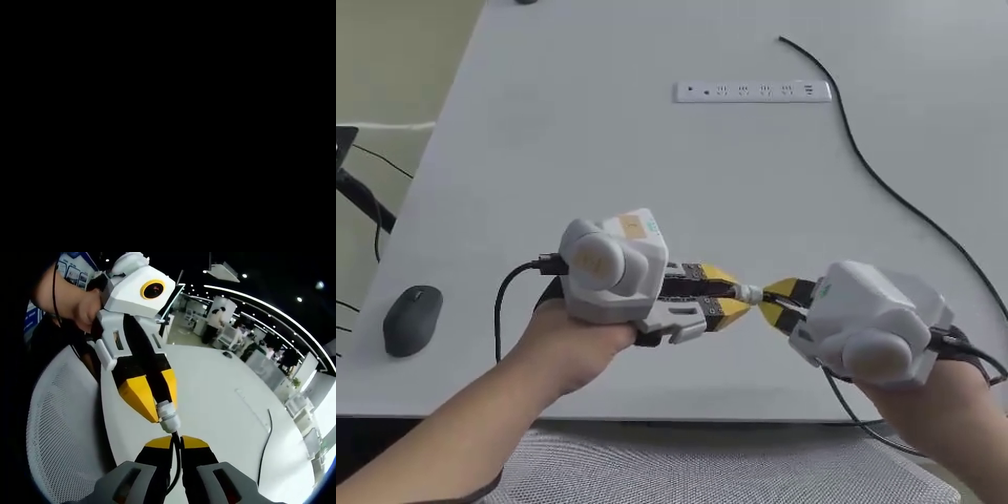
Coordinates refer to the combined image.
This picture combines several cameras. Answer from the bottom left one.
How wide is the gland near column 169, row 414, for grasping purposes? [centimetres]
1.8 cm
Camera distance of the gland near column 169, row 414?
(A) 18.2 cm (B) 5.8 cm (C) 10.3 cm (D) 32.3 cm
(C)
